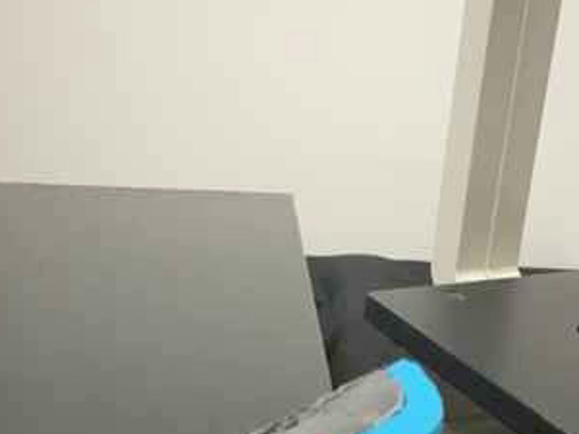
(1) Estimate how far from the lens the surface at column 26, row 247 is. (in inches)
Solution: The surface at column 26, row 247 sits about 19.6 inches away.
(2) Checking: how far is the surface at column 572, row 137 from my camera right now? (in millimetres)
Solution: It's roughly 1095 millimetres from the lens.
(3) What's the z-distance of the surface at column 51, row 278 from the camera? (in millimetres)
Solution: Around 445 millimetres.
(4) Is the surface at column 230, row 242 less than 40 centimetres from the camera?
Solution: Nope.
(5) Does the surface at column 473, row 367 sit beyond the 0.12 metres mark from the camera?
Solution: Yep.
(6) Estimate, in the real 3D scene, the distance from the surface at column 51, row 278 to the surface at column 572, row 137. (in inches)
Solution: roughly 32.6 inches
